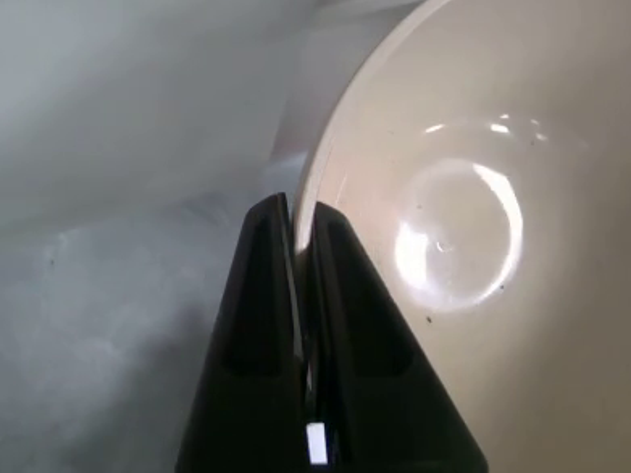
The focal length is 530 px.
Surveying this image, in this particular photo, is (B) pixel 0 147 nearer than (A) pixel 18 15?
No

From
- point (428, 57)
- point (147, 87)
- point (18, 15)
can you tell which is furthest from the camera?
point (147, 87)

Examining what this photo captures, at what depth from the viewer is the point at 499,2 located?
13.2 cm

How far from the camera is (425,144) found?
159 millimetres

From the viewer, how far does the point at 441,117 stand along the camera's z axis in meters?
0.157

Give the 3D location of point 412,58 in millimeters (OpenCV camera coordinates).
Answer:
(24, -44, 135)

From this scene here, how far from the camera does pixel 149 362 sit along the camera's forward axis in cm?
67.4

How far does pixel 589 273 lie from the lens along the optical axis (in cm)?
17.5

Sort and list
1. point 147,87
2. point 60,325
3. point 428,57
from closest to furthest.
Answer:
point 428,57 → point 147,87 → point 60,325

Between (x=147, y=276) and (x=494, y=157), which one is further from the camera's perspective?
(x=147, y=276)

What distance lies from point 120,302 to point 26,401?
0.560 ft

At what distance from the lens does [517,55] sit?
0.495ft

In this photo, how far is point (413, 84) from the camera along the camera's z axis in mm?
143

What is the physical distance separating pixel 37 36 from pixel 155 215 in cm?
46.5

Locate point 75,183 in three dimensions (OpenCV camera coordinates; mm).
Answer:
(-215, -48, 449)

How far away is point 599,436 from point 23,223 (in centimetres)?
53.3

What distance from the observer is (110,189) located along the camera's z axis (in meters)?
0.507

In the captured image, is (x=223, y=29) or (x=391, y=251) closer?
(x=391, y=251)

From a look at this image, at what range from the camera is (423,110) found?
0.497ft

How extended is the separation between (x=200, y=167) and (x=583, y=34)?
1.417 ft

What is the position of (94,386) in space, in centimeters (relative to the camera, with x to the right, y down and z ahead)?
(-28.8, 19.6, 65.4)

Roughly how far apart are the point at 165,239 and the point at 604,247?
1.953 feet

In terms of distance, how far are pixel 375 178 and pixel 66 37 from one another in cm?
18.5
